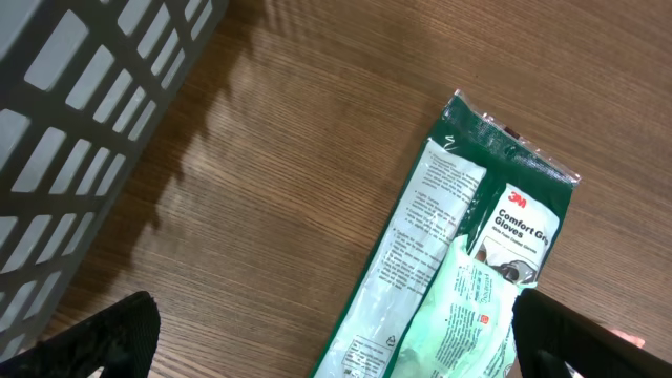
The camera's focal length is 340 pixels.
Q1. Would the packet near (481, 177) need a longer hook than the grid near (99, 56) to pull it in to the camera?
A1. yes

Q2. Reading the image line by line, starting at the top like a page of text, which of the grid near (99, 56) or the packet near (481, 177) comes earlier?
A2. the grid

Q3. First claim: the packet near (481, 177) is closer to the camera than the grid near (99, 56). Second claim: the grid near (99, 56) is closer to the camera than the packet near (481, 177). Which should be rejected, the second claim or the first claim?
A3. the first claim

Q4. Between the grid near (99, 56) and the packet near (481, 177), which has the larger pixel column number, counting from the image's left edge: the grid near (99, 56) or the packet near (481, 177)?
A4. the packet

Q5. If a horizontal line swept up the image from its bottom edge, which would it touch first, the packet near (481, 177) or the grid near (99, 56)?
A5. the packet

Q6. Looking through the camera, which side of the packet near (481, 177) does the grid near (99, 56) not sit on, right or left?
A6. right

